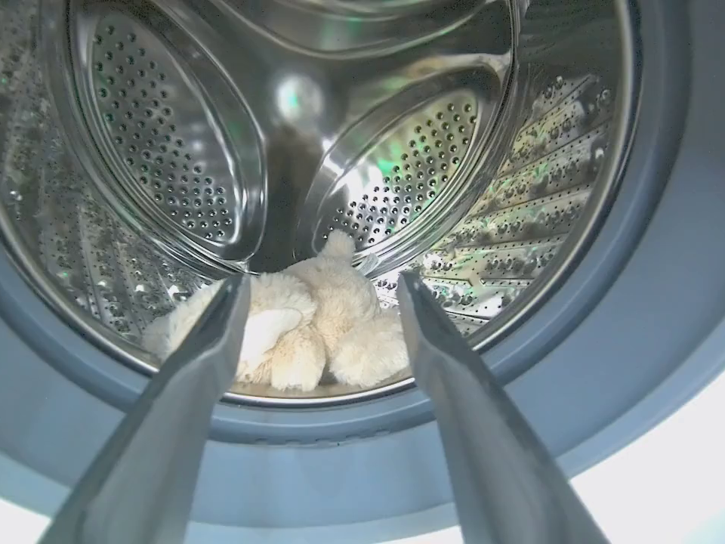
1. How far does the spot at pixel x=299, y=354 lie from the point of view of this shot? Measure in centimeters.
Approx. 27.6 cm.
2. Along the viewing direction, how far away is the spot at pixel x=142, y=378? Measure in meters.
Approx. 0.208 m.
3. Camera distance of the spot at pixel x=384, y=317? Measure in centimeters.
Approx. 30.9 cm.
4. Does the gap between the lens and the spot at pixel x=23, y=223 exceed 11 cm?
Yes.
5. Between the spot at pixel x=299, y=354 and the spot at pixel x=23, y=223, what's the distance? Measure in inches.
Approx. 7.3 in.
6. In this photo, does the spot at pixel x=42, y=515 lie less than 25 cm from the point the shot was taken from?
Yes.
